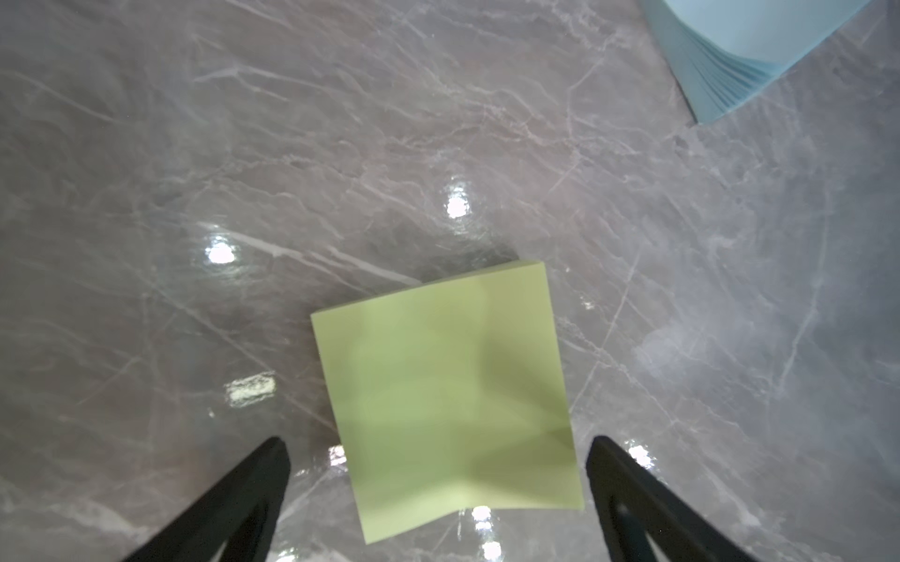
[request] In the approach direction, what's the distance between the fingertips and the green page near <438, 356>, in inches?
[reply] 0.7 inches
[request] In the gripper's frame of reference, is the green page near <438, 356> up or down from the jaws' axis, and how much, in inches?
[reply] up: 0.8 inches
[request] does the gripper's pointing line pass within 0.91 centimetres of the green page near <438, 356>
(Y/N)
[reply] N
